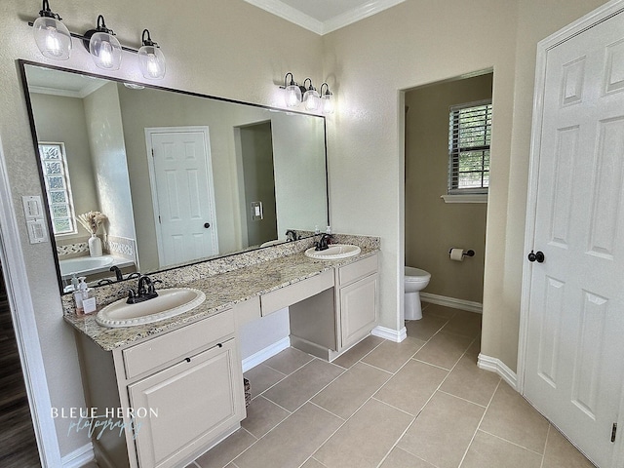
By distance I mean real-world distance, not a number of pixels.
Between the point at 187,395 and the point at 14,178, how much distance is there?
4.05 feet

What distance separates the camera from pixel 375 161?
2766mm

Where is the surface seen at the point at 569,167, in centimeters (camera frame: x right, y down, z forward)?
(129, -33, 169)

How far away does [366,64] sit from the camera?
2.71 metres

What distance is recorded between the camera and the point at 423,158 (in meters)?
3.60

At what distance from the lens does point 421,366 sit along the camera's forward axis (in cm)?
252

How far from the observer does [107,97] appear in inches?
69.8

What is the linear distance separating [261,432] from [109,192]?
5.18ft

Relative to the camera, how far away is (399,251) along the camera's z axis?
276 centimetres

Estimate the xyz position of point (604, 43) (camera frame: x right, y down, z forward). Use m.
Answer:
(1.28, -0.83, 1.48)

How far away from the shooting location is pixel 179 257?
2092 millimetres

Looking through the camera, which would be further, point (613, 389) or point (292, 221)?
point (292, 221)

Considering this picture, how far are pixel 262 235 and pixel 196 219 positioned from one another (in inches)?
22.4

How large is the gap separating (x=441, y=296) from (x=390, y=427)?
206 cm

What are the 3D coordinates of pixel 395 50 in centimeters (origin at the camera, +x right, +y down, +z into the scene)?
(63, -138, 255)

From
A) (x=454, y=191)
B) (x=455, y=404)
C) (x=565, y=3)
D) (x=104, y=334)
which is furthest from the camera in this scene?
(x=454, y=191)

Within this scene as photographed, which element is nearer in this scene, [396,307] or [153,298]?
[153,298]

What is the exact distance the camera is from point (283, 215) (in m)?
2.77

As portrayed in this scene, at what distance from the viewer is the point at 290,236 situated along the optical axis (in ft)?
9.25

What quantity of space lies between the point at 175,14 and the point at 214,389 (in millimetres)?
2082

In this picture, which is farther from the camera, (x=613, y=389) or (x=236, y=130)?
(x=236, y=130)

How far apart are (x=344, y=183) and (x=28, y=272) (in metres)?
2.23

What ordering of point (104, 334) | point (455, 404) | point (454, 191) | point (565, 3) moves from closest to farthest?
point (104, 334), point (565, 3), point (455, 404), point (454, 191)
